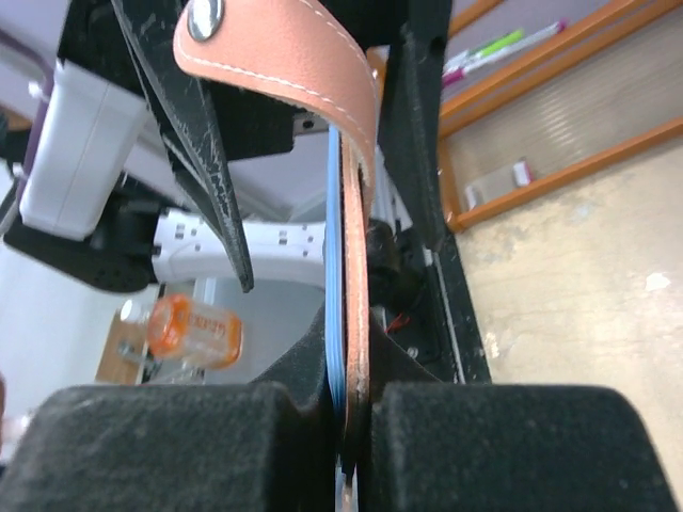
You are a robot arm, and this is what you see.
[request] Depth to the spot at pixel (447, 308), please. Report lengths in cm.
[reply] About 52.8 centimetres.
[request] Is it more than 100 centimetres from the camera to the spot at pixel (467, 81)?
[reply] No.
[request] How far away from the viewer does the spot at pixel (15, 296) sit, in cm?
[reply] About 219.4 centimetres.
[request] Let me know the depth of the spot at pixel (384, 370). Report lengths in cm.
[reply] I'd say 8.4 centimetres.
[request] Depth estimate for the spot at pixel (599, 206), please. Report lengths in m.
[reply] About 0.454 metres.
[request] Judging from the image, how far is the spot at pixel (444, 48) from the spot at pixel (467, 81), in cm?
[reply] Looks like 31.1 centimetres.
